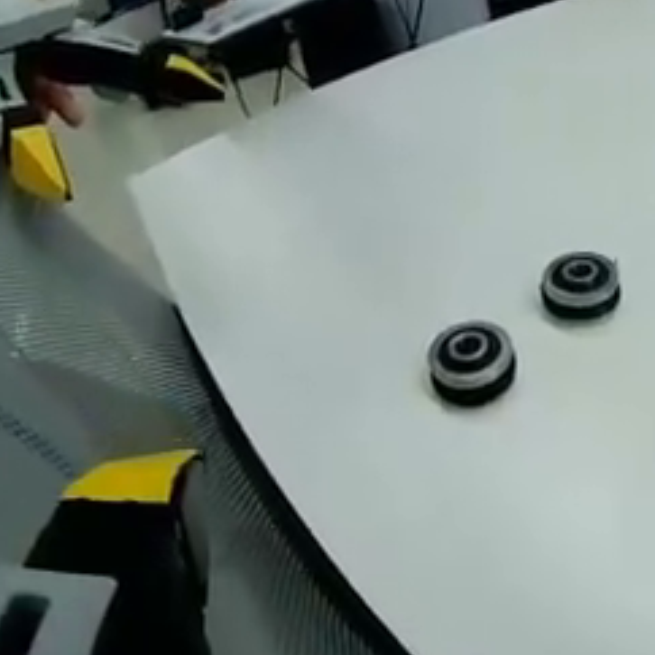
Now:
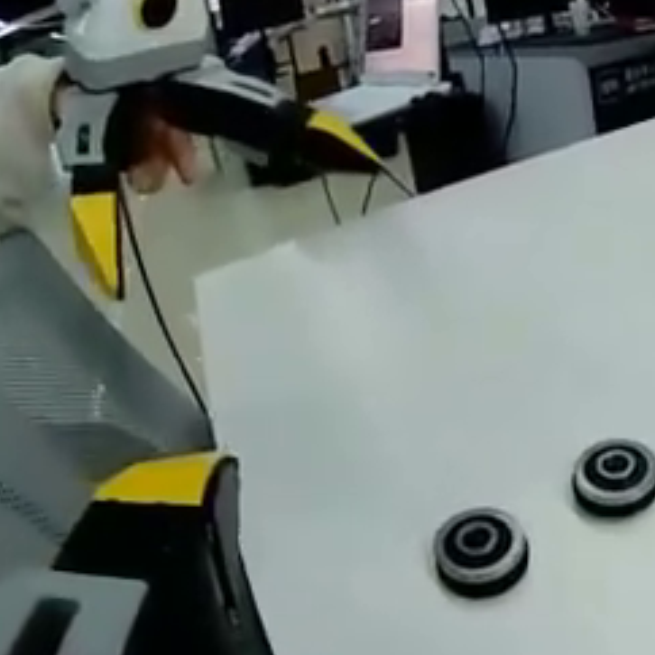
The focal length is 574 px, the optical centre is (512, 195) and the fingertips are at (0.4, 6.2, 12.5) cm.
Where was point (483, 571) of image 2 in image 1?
[478, 376]
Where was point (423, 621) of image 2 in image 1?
[425, 434]
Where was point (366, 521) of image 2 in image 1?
[353, 354]
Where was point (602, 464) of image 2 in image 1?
[568, 271]
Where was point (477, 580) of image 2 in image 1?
[473, 385]
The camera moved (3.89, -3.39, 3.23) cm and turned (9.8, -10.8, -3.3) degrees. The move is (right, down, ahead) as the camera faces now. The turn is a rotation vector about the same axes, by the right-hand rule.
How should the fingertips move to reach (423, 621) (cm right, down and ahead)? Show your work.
Match in image 1: (425, 434)
Lens distortion: too large to triangulate
Estimated depth ≈ 20.0 cm
Right of the camera ≈ -3.9 cm
Down from the camera ≈ 18.8 cm
From the fingertips = (right, down, depth) − fingertips = (-3.9, 18.8, 20.0) − (0.4, 6.2, 12.5) = (-4.3, 12.6, 7.5) cm
Is that point where the fingertips would close? no
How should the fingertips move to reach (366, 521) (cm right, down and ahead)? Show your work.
Match in image 1: (353, 354)
Lens distortion: too large to triangulate
Estimated depth ≈ 26.2 cm
Right of the camera ≈ -7.7 cm
Down from the camera ≈ 17.3 cm
From the fingertips = (right, down, depth) − fingertips = (-7.7, 17.3, 26.2) − (0.4, 6.2, 12.5) = (-8.1, 11.1, 13.7) cm
Is that point where the fingertips would close? no
